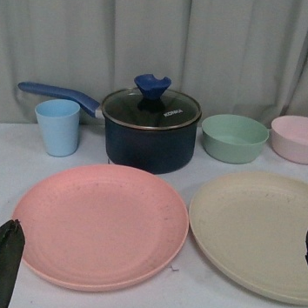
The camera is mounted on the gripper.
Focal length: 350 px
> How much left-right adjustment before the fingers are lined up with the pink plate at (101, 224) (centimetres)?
left 4.2 cm
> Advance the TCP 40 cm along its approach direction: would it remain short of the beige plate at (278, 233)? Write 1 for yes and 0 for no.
0
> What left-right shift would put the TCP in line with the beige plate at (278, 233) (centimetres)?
right 19.0 cm
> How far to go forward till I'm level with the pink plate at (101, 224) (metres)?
0.273 m
